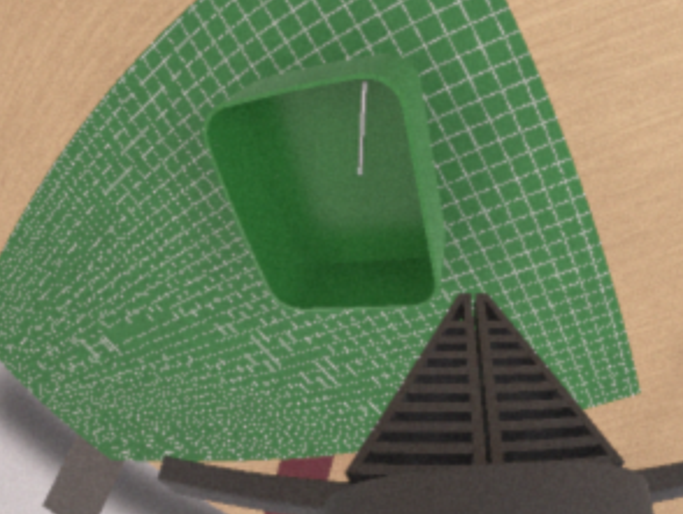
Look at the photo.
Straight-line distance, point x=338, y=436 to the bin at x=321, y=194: 0.440 m.
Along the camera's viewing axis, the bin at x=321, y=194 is 0.389 m out.
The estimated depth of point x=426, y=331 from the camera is 0.466 m.
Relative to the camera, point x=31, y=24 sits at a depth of 1.381 m.
